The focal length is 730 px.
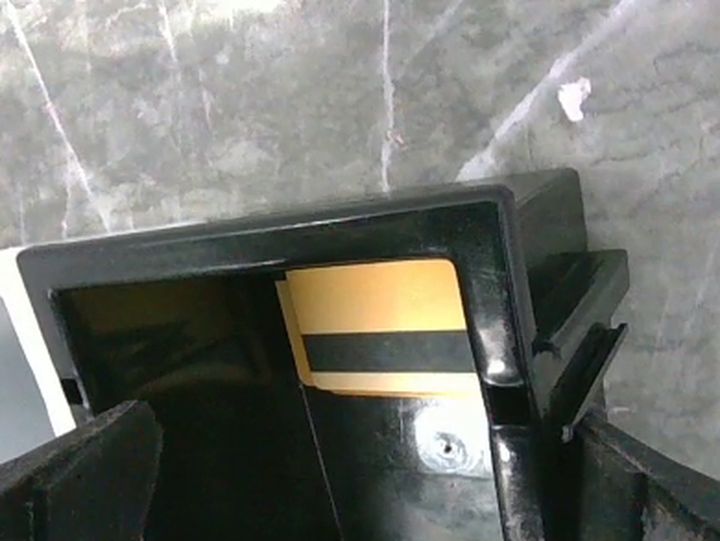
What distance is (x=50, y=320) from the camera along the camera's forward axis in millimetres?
167

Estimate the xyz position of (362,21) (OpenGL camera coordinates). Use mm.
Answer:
(1, 65, -195)

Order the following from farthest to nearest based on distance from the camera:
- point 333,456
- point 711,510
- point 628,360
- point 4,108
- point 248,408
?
point 4,108
point 333,456
point 248,408
point 628,360
point 711,510

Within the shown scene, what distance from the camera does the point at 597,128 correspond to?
0.172m

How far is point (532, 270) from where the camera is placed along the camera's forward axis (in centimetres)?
13.4

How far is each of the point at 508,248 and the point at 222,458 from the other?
125 millimetres

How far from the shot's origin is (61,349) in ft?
0.554

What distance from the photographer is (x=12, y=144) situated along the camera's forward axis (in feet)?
0.926

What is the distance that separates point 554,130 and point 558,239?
1.42 inches

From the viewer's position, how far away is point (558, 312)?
0.431 feet

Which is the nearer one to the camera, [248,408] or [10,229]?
[248,408]

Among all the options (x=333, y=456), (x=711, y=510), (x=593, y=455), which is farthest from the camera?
(x=333, y=456)

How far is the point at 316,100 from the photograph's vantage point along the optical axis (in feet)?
0.686

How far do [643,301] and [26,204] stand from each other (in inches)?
9.14

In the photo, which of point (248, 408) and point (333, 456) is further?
point (333, 456)

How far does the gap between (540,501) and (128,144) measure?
0.625 ft

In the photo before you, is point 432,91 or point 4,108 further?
point 4,108

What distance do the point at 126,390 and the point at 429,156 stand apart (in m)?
0.098

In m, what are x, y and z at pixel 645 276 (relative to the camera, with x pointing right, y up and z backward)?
(0.070, -0.001, -0.176)

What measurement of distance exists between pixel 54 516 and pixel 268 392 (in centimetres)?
11.5

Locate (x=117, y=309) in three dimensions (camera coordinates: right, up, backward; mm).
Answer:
(-58, -9, -175)

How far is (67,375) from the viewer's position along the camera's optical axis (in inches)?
6.74

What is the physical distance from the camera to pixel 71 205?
0.276 m
